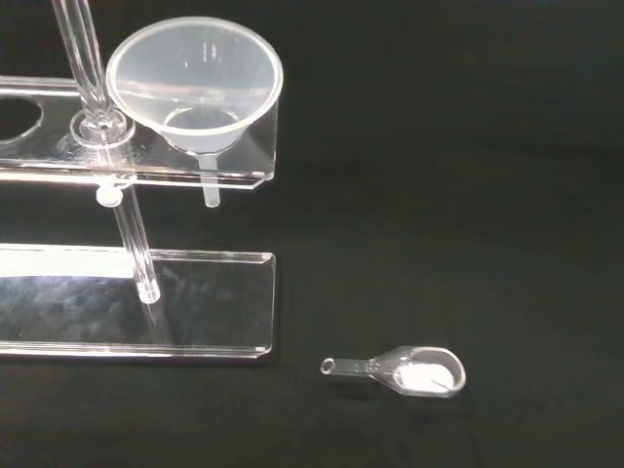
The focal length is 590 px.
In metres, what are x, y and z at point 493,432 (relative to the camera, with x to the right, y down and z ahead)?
(0.129, 0.142, 0.432)

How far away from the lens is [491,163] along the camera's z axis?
61.1 cm

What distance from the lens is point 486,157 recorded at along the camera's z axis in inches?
24.25

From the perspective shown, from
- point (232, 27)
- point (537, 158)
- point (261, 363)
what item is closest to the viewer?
point (232, 27)

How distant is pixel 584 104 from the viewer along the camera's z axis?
684 mm

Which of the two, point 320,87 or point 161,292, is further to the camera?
point 320,87

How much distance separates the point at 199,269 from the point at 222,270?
0.064 feet

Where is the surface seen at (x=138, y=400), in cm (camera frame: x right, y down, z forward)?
(-12.5, 11.8, 42.7)

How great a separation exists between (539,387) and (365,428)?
0.140 m

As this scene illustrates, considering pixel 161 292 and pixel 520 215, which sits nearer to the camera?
pixel 161 292

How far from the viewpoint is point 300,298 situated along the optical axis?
1.611 ft

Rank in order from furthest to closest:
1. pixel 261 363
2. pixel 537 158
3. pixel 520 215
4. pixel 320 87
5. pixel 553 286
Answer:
pixel 320 87, pixel 537 158, pixel 520 215, pixel 553 286, pixel 261 363

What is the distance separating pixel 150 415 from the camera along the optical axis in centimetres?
42.1

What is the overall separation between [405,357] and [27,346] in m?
0.281

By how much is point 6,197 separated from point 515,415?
0.464 meters

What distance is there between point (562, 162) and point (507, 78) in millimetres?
143

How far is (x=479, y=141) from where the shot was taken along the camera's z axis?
2.069 feet

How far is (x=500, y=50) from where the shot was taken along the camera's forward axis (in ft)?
2.435

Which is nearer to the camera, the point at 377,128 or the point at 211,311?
the point at 211,311

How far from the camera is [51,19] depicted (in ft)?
2.353

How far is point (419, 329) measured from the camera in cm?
48.1

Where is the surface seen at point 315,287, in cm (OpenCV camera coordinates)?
(0.1, 4.4, 49.9)

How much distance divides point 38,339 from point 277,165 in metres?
0.263
